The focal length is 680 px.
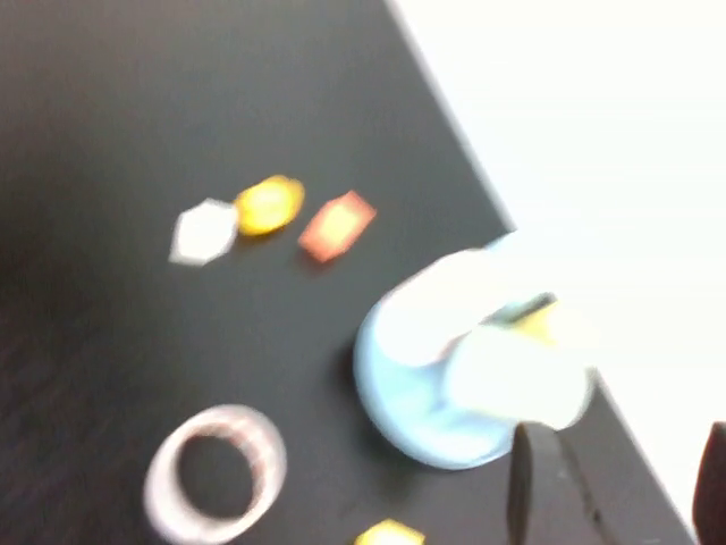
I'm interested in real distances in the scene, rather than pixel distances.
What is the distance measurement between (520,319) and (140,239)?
0.343m

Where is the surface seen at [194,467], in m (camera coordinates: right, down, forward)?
(-0.124, 0.146, 0.535)

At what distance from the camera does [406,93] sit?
2.772 feet

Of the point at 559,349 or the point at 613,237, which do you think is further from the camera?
the point at 613,237

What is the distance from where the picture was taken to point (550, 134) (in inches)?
32.73

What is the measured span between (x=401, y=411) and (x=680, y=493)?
34.3 centimetres

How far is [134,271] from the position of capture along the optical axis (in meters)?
0.591

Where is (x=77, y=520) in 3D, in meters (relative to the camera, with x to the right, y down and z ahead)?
(-0.194, 0.169, 0.486)

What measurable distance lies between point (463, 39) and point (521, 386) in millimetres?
553

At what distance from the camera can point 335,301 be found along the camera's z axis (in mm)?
663

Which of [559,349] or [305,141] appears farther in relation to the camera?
[305,141]

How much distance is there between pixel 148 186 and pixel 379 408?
29.5 centimetres

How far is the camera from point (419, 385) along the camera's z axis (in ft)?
2.128

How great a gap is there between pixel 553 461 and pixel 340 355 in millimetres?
543

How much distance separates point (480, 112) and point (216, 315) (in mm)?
493

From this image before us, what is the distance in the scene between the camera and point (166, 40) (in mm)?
724

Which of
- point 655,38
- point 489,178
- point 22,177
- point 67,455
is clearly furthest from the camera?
point 489,178

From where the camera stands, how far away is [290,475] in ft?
1.854

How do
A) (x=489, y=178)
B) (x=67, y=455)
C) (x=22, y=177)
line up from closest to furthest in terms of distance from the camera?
1. (x=67, y=455)
2. (x=22, y=177)
3. (x=489, y=178)

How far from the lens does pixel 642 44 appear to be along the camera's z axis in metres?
0.720

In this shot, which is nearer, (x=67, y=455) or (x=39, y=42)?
(x=67, y=455)

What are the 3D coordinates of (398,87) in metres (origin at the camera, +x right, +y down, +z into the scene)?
(0.055, -0.236, 0.843)

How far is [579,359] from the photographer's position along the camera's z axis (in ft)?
1.850
